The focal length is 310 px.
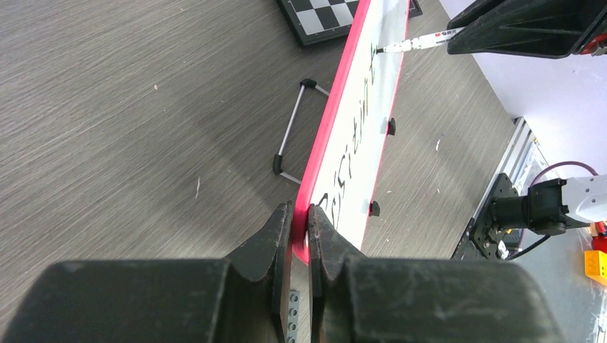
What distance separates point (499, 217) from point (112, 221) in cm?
65.0

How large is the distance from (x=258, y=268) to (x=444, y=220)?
1.816 ft

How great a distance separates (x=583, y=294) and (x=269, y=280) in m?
1.04

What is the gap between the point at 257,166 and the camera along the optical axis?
39.3cm

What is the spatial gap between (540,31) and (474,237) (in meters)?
0.46

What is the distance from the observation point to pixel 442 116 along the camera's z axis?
1.999 feet

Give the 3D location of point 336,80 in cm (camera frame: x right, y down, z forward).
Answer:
(1.8, -5.0, 16.6)

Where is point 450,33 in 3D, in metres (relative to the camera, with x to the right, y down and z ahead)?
(0.112, -0.107, 0.234)

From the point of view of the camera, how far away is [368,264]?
3.6 cm

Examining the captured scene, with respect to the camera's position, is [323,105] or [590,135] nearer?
[323,105]

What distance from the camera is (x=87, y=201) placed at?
297 mm

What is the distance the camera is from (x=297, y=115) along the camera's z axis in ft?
1.43

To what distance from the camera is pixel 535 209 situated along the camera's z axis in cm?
53.4

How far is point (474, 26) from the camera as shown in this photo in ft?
0.71

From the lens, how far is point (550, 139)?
30.72 inches

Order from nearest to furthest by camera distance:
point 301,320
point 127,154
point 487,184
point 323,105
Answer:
point 127,154 → point 301,320 → point 323,105 → point 487,184

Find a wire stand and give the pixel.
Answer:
(278, 164)

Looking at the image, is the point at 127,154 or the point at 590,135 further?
the point at 590,135
